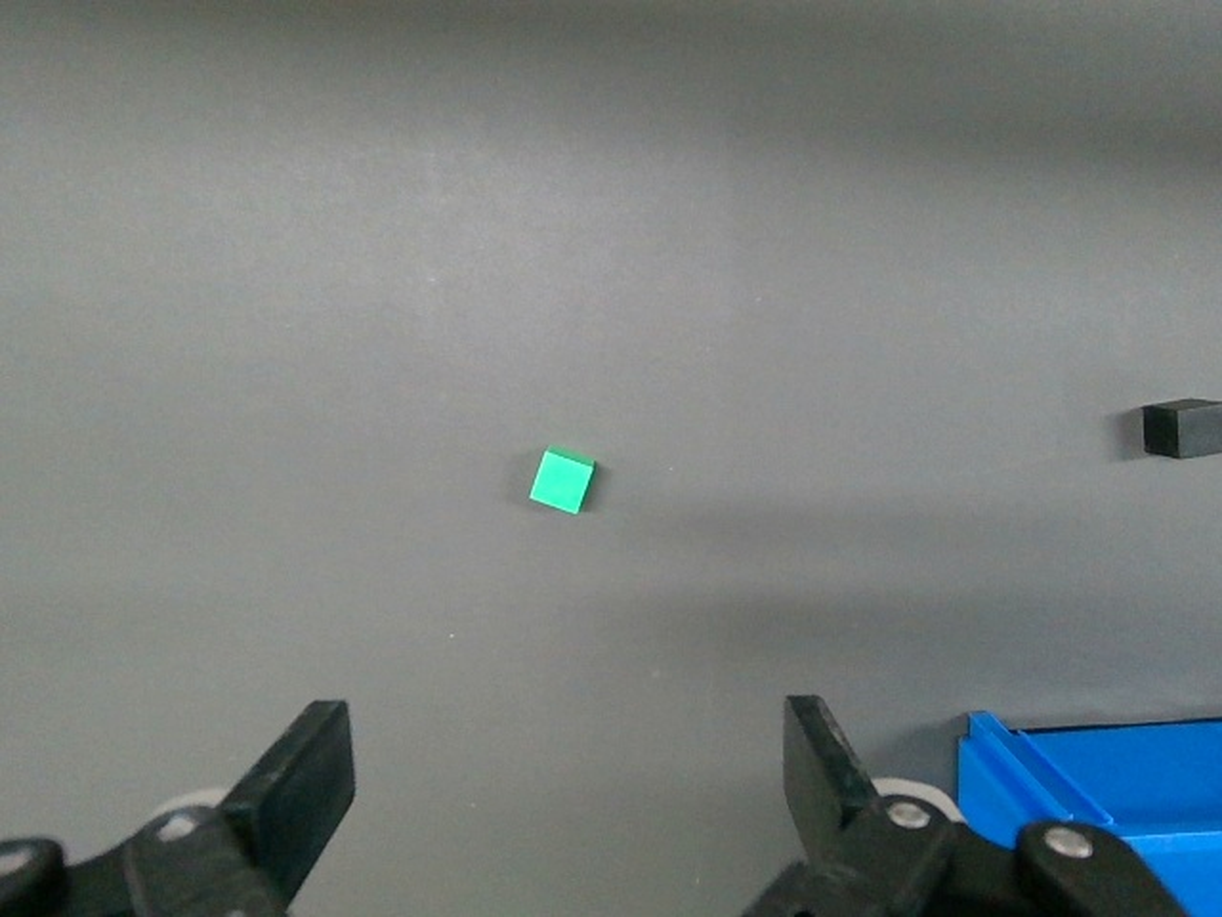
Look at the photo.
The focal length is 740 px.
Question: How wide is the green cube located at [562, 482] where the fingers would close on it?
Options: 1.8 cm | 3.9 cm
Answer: 3.9 cm

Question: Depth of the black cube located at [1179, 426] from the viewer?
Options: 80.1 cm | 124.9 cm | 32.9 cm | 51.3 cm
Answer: 51.3 cm

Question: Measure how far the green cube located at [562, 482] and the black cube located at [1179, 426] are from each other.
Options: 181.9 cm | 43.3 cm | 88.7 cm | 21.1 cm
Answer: 43.3 cm

